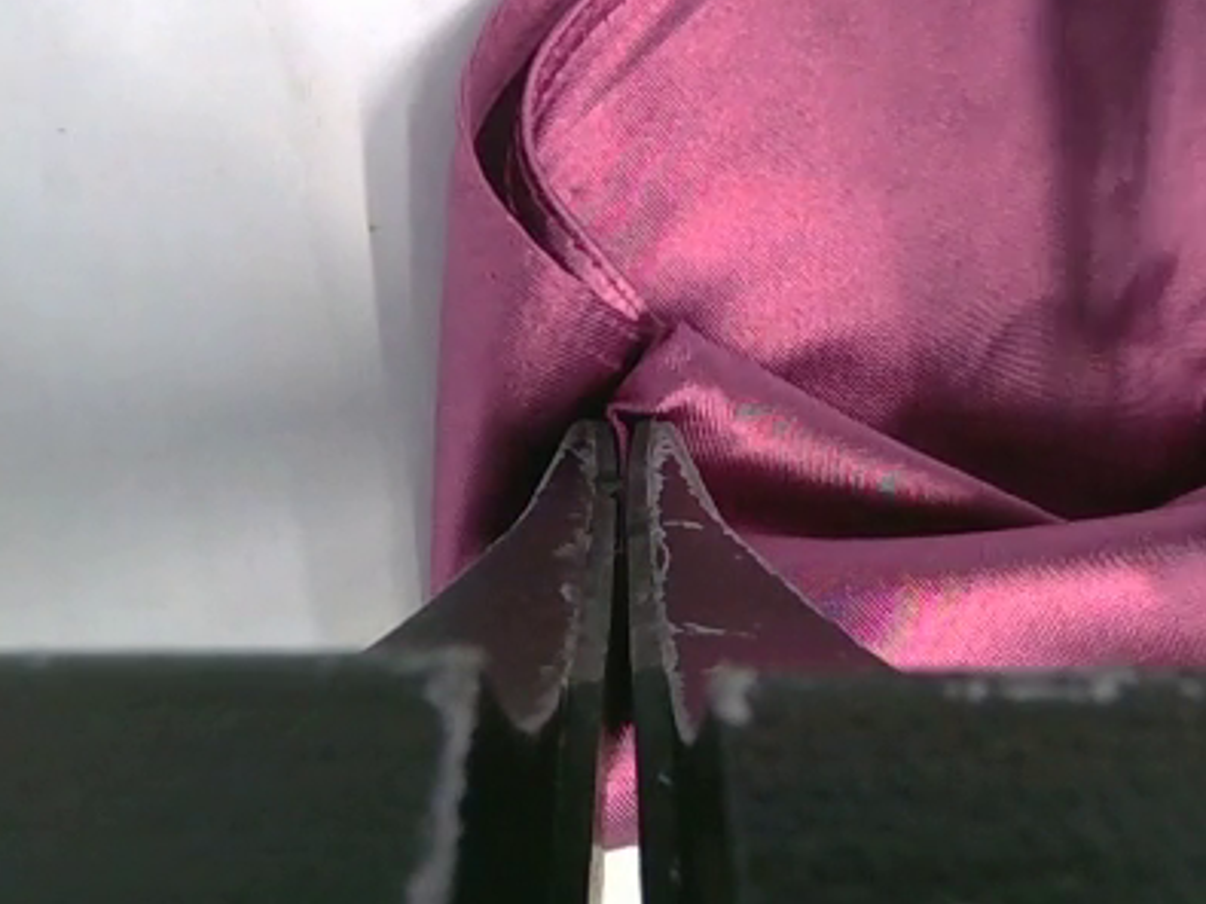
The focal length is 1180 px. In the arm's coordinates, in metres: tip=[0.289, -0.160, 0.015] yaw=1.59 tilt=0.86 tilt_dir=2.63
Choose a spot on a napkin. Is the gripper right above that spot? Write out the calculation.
Napkin: pixel (1021, 148)
Spot straight below the gripper: (599, 429)
Offset right in the picture ≈ 0.077 m
Offset up in the picture ≈ 0.035 m
Picture right, in the arm's axes = (cos(yaw), sin(yaw)) = (cos(1.59), sin(1.59)) = (-0.019, 1.000)
Picture up, in the arm's axes = (-sin(yaw), cos(yaw)) = (-1.000, -0.019)
Move = offset right × picture right + offset up × picture up = 0.077 × (-0.019, 1.000) + 0.035 × (-1.000, -0.019) = (-0.036, 0.076) m
New position = tip + move = (0.289, -0.160) + (-0.036, 0.076) = (0.253, -0.084) m
Length of the move = √((-0.036)² + 0.076²) = 0.084 m
Lined up (within 0.02 m)? 0.084 ≥ 0.02, so no
